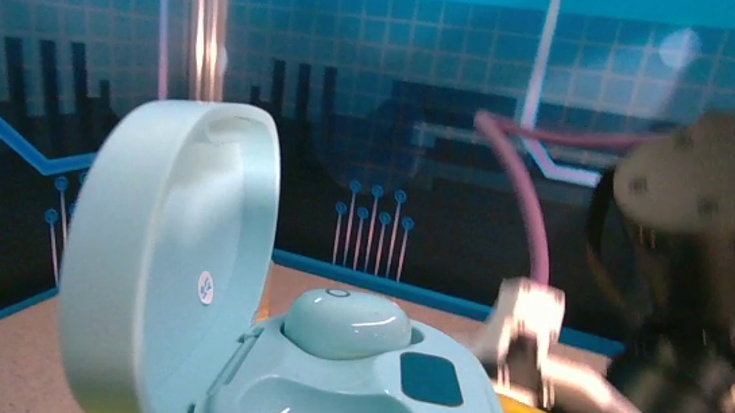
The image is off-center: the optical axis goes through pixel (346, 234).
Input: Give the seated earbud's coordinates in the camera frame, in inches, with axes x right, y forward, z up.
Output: (0.0, 3.1, -0.5)
